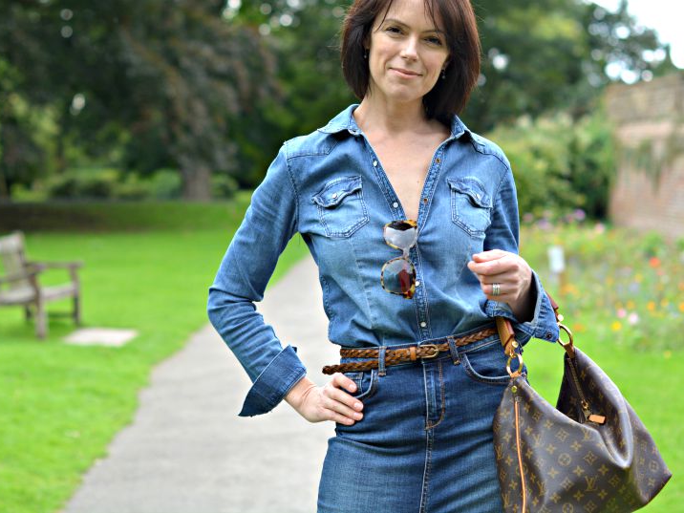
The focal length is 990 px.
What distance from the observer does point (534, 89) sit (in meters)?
38.0

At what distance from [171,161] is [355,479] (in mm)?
38731

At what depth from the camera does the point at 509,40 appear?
37.0 metres

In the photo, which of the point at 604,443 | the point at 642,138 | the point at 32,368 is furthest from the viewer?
the point at 642,138

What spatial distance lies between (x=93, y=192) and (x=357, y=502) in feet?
133

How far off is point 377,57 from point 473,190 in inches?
14.5

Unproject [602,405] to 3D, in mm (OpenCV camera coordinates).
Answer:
(554, 317, 2126)

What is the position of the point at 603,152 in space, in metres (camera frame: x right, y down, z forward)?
(5.26, -2.10, 20.10)

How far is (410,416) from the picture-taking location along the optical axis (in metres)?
2.15

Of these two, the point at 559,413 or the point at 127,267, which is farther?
the point at 127,267

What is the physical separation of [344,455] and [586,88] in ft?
132

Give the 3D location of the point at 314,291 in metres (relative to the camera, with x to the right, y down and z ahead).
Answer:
(-0.38, 0.50, 14.02)

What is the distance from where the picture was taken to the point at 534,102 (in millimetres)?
38302

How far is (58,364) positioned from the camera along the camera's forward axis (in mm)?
8574

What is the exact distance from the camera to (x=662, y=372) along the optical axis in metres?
7.66

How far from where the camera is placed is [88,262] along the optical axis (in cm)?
1884

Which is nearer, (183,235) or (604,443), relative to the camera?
(604,443)

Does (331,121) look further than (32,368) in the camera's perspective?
No

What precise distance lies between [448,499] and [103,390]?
5849 millimetres

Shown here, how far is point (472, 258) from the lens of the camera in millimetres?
2088

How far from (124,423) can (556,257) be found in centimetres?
542

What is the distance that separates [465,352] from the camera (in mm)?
2168

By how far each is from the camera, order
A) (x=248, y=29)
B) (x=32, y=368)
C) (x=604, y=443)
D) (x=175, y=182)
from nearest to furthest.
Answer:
(x=604, y=443) → (x=32, y=368) → (x=248, y=29) → (x=175, y=182)
